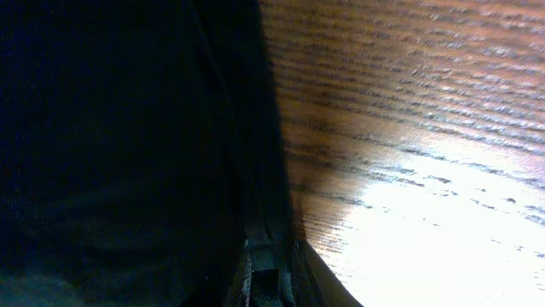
greater camera distance (the surface at column 176, row 214, the surface at column 441, row 163) = surface at column 176, row 214
measured depth of the surface at column 430, row 101 (metres) = 0.074
the surface at column 346, row 268 distance from the surface at column 176, row 214 (metres) = 0.064
the surface at column 411, row 246 z distance from camera (metres) = 0.089
the surface at column 190, row 26 camera depth (metres) = 0.078
camera-to-surface at column 444, row 97 distance (metres) = 0.073
the surface at column 346, row 268 distance from lens (metres) = 0.097
